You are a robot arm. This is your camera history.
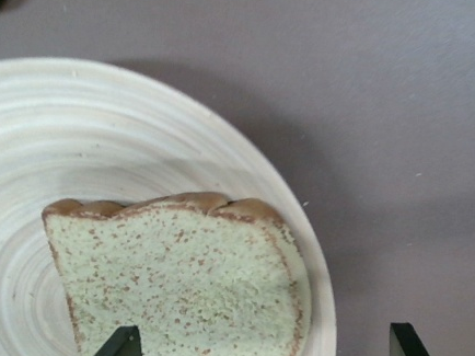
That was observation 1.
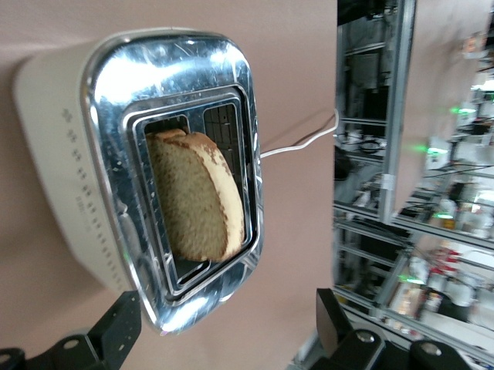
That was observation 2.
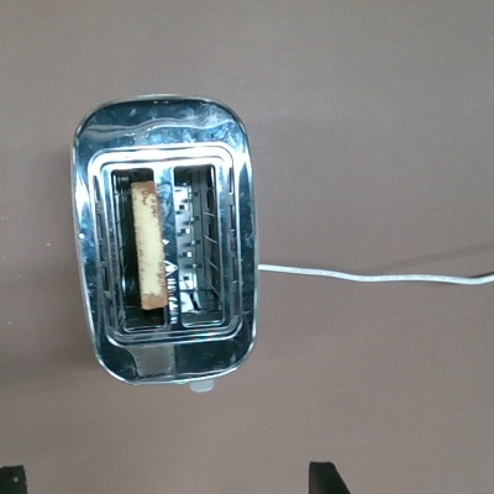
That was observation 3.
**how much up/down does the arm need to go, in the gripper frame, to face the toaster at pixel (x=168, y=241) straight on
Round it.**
The vertical component of the toaster at pixel (x=168, y=241)'s offset from the gripper axis, in the wrist image, is 8 centimeters up.

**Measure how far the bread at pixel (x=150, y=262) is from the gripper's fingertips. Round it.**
Distance from the claw tips to the bread at pixel (x=150, y=262) is estimated at 27 centimeters.

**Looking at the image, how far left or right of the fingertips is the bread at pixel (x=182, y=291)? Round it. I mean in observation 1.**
The left/right gap between the gripper fingers and the bread at pixel (x=182, y=291) measures 5 centimeters left.

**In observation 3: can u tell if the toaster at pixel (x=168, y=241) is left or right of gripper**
Compared with the jaws, the toaster at pixel (x=168, y=241) is off to the left.

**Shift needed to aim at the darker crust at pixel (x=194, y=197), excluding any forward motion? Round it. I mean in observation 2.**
In the plane at right angles to the fingers, the tool must move to align with the darker crust at pixel (x=194, y=197) by 3 centimeters left and 5 centimeters up.

